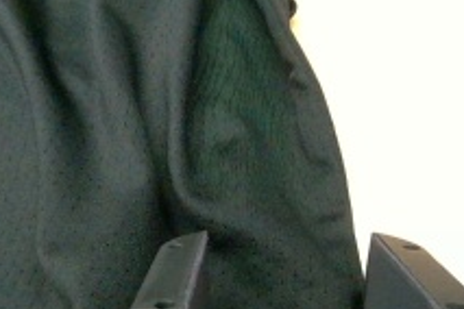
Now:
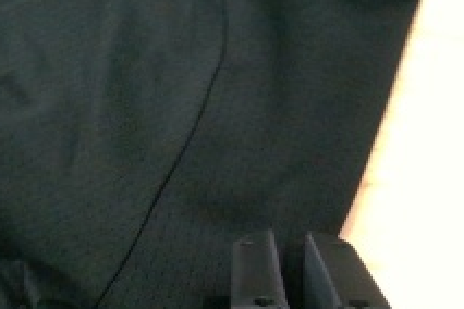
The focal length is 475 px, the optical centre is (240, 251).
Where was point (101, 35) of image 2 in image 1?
out of view
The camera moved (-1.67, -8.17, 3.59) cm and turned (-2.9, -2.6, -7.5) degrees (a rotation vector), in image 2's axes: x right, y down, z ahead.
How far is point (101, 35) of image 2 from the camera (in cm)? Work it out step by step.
Match in image 1: out of view, so can't triangulate
Estimated depth: about 17.9 cm
